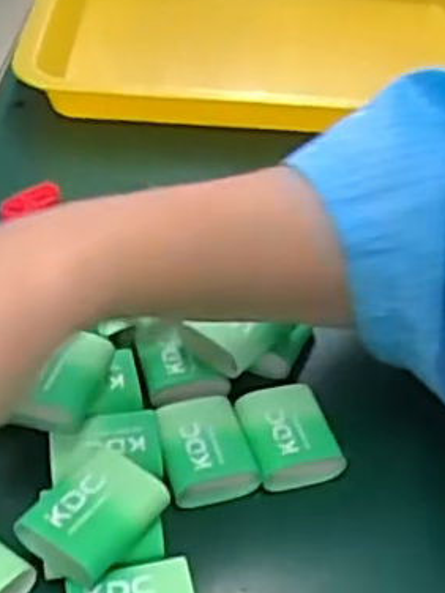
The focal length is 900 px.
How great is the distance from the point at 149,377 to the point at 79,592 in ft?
0.351

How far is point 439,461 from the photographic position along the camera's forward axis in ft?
1.219

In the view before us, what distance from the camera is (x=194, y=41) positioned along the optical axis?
78.6 cm

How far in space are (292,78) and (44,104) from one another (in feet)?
1.040

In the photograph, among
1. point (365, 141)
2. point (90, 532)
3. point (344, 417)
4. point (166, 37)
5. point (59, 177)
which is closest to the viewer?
point (90, 532)

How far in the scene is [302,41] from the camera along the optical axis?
0.789m

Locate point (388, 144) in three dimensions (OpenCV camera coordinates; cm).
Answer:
(6.2, -5.7, 33.2)

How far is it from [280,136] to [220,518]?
30.2cm

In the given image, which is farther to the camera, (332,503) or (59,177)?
(59,177)

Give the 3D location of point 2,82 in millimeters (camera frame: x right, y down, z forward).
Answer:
(-133, -130, 569)

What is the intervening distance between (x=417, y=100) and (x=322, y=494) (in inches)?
6.38

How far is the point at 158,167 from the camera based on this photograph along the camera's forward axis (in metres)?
0.588

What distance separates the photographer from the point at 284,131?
1.891 ft

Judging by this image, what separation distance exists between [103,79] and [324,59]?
0.196m

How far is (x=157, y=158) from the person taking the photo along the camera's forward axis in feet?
1.926

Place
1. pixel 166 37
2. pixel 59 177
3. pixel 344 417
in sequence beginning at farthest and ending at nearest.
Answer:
pixel 166 37, pixel 59 177, pixel 344 417

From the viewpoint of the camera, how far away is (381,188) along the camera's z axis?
32.2cm

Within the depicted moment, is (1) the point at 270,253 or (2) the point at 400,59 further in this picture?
(2) the point at 400,59

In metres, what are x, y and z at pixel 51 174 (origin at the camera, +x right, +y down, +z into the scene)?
(-0.105, -0.075, 0.571)

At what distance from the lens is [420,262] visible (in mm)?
323

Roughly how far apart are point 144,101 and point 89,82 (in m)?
0.289

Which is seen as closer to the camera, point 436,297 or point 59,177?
point 436,297

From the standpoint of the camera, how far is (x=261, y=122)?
1.835 ft
